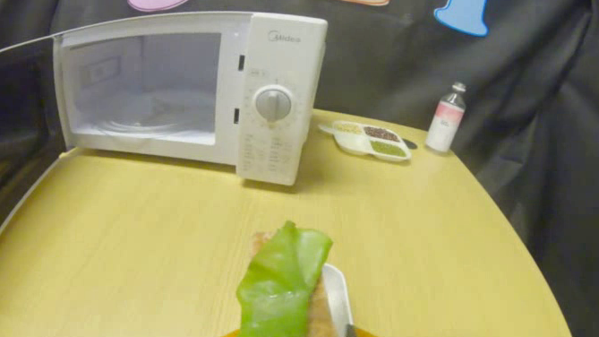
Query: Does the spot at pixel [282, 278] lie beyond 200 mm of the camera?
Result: No
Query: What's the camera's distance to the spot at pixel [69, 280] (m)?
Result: 0.198 m
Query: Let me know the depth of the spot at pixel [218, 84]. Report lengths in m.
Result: 0.347 m
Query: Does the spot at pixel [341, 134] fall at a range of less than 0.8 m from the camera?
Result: Yes
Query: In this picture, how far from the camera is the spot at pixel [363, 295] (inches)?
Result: 10.0 in
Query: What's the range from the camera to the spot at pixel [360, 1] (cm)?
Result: 55.5 cm
